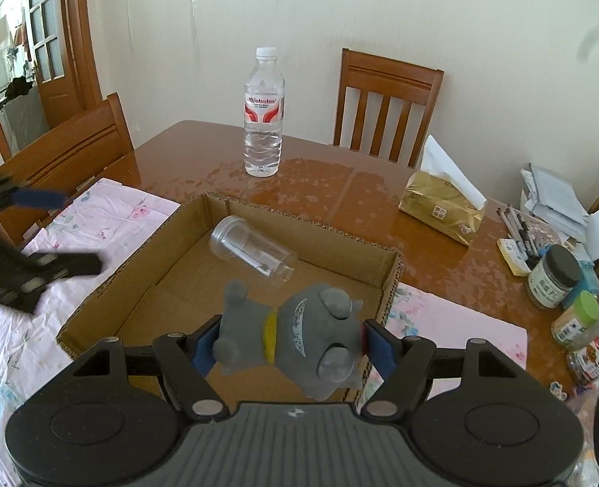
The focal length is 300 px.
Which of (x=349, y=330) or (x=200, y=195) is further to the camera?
(x=200, y=195)

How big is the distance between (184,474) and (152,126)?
6.475 ft

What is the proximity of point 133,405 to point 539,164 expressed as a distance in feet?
4.612

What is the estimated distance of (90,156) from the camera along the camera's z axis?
1.709 feet

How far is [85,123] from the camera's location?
482 millimetres

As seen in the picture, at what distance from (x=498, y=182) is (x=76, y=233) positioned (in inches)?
55.88

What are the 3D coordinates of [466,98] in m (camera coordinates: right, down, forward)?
(0.640, -0.561, 0.903)

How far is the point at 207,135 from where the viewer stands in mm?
617

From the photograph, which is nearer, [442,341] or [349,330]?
[349,330]

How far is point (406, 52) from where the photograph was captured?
2.907 ft

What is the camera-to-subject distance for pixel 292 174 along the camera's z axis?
513 millimetres

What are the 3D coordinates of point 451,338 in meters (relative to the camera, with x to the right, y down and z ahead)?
(0.178, 0.109, 0.300)

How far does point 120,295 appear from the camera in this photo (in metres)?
0.263

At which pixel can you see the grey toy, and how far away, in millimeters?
[294,335], 108 millimeters

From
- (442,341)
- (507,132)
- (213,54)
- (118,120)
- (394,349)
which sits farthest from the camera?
(213,54)

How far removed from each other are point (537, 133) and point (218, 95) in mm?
1463

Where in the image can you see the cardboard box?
(389, 275)

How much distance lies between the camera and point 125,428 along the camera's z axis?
0.042 m

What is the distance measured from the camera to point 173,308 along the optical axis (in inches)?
11.58
